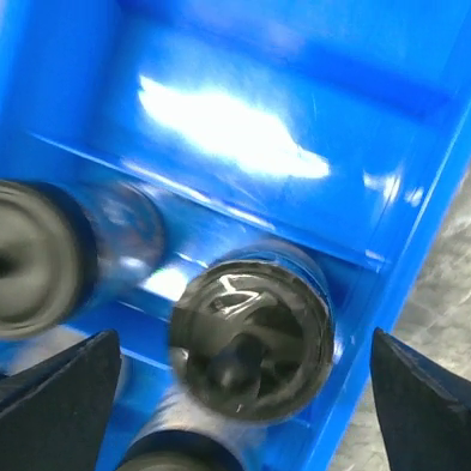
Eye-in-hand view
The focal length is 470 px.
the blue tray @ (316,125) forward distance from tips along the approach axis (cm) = 15.3
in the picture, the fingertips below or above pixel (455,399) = above
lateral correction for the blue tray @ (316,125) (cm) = right 3.6
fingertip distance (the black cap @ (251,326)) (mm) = 18
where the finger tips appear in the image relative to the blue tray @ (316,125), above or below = below
